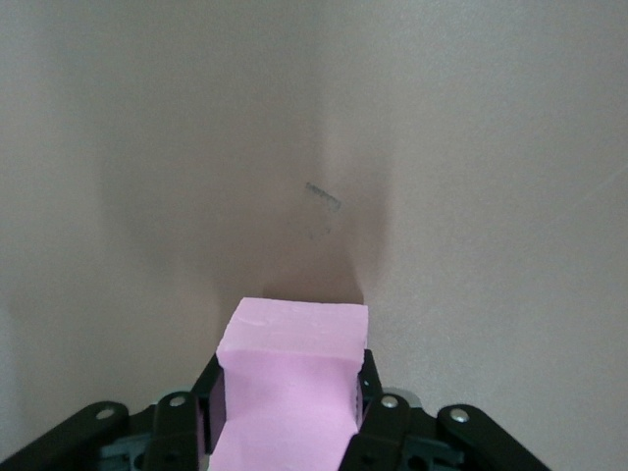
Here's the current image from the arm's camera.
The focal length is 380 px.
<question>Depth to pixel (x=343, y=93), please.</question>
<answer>Looks like 180 mm.</answer>
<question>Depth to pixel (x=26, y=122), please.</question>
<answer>Looks like 192 mm.</answer>
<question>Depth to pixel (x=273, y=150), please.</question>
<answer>Looks like 186 mm.</answer>
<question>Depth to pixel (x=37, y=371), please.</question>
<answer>Looks like 214 mm.</answer>
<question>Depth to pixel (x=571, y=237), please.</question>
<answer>Looks like 184 mm.</answer>
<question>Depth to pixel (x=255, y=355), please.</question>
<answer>Looks like 140 mm.</answer>
